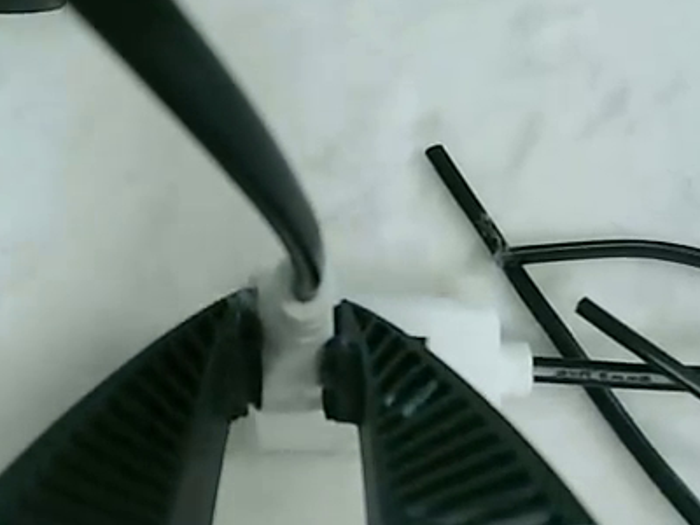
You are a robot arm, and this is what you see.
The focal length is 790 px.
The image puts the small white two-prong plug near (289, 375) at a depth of 13 centimeters.
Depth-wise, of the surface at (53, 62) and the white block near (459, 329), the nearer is the white block near (459, 329).
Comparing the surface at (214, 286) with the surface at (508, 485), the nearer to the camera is the surface at (508, 485).
